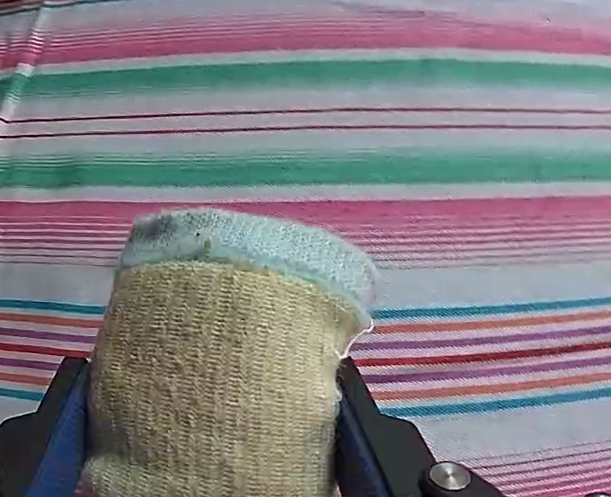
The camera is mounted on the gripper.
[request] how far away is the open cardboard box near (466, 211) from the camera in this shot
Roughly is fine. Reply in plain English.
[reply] I can't find the open cardboard box in this picture.
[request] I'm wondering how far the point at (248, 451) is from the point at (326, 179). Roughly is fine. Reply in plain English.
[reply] The distance from the point at (326, 179) to the point at (248, 451) is 5 in.
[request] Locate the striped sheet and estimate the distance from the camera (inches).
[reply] (398, 62), 8 in
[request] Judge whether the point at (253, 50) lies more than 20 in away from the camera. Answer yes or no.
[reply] no
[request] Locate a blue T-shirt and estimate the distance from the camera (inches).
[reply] I can't tell, because I don't see any blue T-shirt.
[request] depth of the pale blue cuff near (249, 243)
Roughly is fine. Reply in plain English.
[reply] The pale blue cuff near (249, 243) lies at roughly 4 in from the camera.
